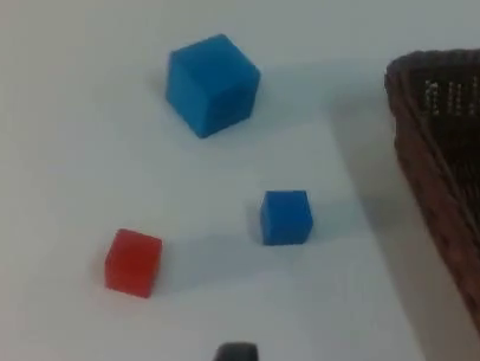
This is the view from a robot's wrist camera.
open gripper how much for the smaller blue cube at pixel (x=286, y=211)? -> 1.4 inches.
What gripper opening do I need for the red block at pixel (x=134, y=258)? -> 1.2 inches.
